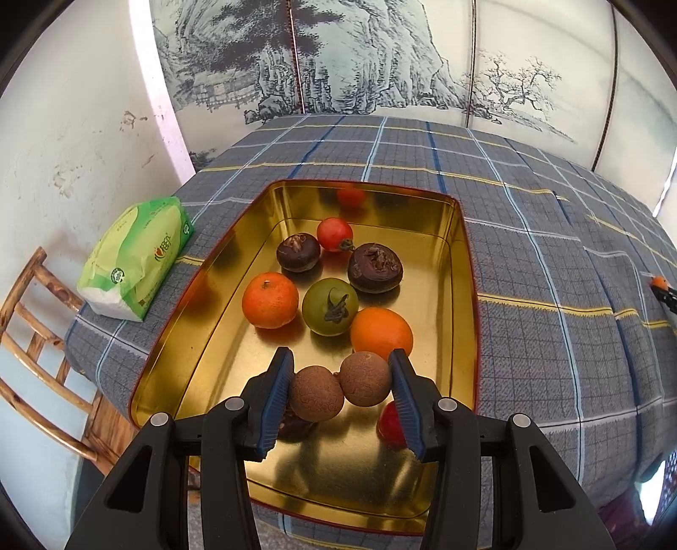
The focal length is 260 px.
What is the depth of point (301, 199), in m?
0.24
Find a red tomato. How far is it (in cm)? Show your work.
Pixel: (334, 233)
Opposite edges: (317, 234), (353, 234)
Size in pixels = 353 - 317 = 36 px
Physical size: about 3.0 cm
Depth = focal length * physical size / size in pixels = 260 * 3.0 / 36 = 21.7 cm
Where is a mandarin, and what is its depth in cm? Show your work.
Pixel: (271, 296)
Opposite edges: (241, 300), (298, 300)
Size in pixels = 298 - 241 = 57 px
Physical size: about 3.9 cm
Depth = focal length * physical size / size in pixels = 260 * 3.9 / 57 = 17.8 cm
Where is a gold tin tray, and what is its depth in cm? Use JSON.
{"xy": [342, 476], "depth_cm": 12.2}
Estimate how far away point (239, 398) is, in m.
0.08
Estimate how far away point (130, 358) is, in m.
0.17
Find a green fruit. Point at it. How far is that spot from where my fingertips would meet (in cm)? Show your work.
Where the fingertips would meet: pixel (339, 354), depth: about 13.1 cm
Green fruit: pixel (330, 306), depth: about 15.5 cm
Ahead = object depth - fingertip depth = 15.5 - 13.1 = 2.4 cm
Right of the fingertips: about -0.5 cm
Down from the fingertips: about -2.3 cm
Straight-line distance = sqrt(ahead^2 + right^2 + down^2) = sqrt(2.4^2 + (-0.5)^2 + (-2.3)^2) = 3.4 cm
